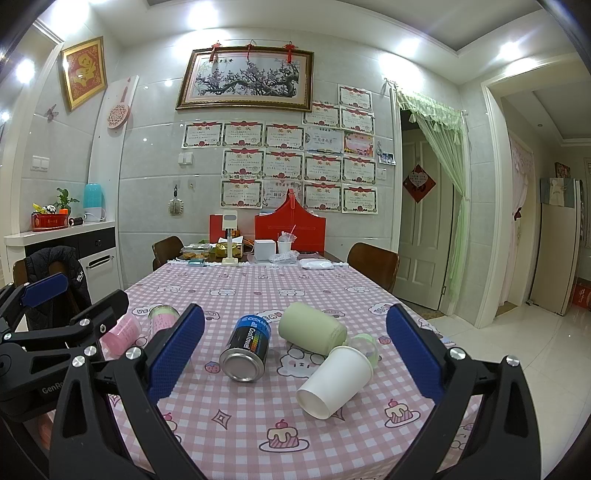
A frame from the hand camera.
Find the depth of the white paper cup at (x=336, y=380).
23.4 centimeters
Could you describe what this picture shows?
Black gripper arms with blue pads reach over a dining table with a pink checked cloth, a can and several cups, in a room with certificates and a framed picture on the wall.
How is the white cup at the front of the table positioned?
Lying on its side
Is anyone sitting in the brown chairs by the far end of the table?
No, the brown chairs there are empty.
